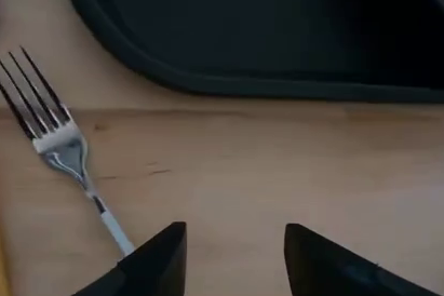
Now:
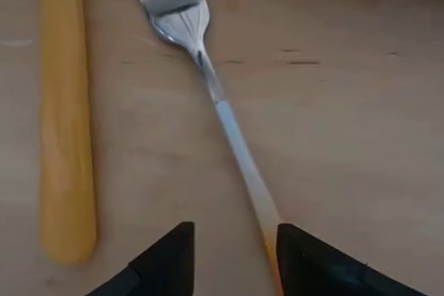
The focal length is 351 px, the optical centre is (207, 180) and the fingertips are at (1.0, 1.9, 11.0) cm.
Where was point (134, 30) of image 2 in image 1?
[26, 163]
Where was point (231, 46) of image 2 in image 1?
[107, 166]
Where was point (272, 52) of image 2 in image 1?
[140, 166]
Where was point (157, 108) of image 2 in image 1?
[53, 220]
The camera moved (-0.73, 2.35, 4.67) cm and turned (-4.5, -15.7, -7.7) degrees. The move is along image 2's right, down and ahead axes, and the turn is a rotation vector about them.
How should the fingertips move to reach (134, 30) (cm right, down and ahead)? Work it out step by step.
In image 1: (26, 163)
Lens distortion: small
Without the rotation = (26, 163) rotated by (4.5, 15.7, 7.7) degrees = (139, 122)
Shift in y = 122 - 30 = 92 px
Pixels from centre = 122 - 180 = -58 px
Depth = (focal length × move down - pixels from centre × move ahead) / shift = (351 × 2.35 - (-58) × 4.67) / 92 = (824.85 - (-270.86)) / 92 = 1095.71 / 92 = 11.9 cm
Right of the camera = (x - centre x) × depth / focal length = (134 - 207) × 11.9 / 351 = -2.5 cm
Down from the camera = (y - centre y) × depth / focal length = (30 - 180) × 11.9 / 351 = -5.1 cm
From the fingertips = (right, down, depth) - fingertips = (-2.5, -5.1, 11.9) - (1.0, 1.9, 11.0) = (-3.5, -7.0, 0.9) cm
Would closing now pinch that exact spot? no
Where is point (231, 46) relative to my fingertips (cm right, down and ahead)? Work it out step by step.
In image 1: (107, 166)
Lens distortion: small
Without the rotation = (107, 166) rotated by (4.5, 15.7, 7.7) degrees = (210, 133)
Shift in y = 133 - 46 = 87 px
Pixels from centre = 133 - 180 = -47 px
Depth = (focal length × move down - pixels from centre × move ahead) / shift = (351 × 2.35 - (-47) × 4.67) / 87 = (824.85 - (-219.49)) / 87 = 1044.34 / 87 = 12.0 cm
Right of the camera = (x - centre x) × depth / focal length = (231 - 207) × 12.0 / 351 = 0.8 cm
Down from the camera = (y - centre y) × depth / focal length = (46 - 180) × 12.0 / 351 = -4.6 cm
From the fingertips = (right, down, depth) - fingertips = (0.8, -4.6, 12.0) - (1.0, 1.9, 11.0) = (-0.2, -6.5, 1.0) cm
Would closing now pinch that exact spot? no
